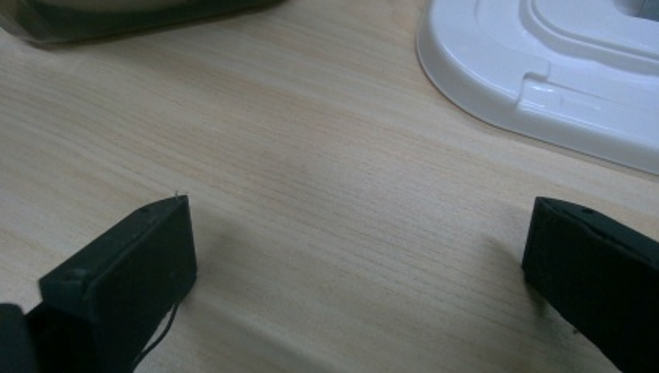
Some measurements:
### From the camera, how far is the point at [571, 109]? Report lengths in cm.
11.2 cm

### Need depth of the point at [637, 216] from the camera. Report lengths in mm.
105 mm

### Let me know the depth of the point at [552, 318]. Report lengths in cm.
9.2 cm

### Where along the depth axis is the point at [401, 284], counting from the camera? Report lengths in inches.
3.8 in

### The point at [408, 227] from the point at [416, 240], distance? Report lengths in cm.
0.4 cm

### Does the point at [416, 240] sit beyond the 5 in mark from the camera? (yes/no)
no

